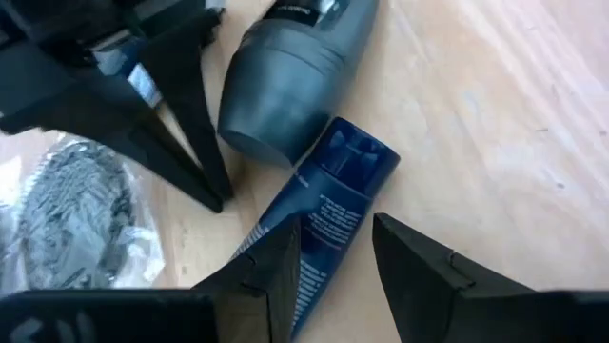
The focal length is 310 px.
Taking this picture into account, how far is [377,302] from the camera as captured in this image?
0.113 m

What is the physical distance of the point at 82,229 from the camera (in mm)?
158

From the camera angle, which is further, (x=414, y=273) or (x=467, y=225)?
(x=467, y=225)

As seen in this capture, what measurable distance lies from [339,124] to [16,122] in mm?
101

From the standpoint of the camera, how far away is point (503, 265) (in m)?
0.104

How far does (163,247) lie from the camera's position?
0.490 ft

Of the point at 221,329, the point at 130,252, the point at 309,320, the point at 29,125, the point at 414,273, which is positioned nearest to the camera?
the point at 221,329

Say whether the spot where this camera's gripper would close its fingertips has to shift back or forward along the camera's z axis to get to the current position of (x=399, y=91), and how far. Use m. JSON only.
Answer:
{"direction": "forward", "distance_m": 0.023}

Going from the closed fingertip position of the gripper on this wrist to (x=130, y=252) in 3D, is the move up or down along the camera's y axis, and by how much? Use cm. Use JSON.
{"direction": "down", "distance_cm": 2.1}

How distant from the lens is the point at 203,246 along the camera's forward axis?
143 mm

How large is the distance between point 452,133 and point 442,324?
80mm

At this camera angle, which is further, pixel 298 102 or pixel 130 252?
pixel 130 252

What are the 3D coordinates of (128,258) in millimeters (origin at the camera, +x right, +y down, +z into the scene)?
(-89, 42, 152)

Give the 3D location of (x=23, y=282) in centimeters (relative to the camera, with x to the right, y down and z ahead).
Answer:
(-15.2, 5.8, 16.3)

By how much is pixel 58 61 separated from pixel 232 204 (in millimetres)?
81

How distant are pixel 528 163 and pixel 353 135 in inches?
2.52

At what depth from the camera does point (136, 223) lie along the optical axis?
0.156m

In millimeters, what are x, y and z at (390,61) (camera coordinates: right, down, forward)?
(37, -50, 137)

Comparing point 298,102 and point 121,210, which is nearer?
point 298,102

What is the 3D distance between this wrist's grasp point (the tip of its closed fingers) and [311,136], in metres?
0.035

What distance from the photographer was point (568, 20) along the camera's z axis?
0.386 feet

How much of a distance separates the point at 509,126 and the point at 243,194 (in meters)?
0.113

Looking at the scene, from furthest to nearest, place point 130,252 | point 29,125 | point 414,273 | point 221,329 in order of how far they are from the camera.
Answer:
point 130,252
point 29,125
point 414,273
point 221,329

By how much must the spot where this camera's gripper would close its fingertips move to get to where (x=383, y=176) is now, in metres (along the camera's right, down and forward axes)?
(0.016, -0.017, 0.000)

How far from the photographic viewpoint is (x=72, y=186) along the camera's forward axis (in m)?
0.165

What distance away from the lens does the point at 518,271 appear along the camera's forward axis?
0.334 feet

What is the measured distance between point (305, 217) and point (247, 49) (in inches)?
2.59
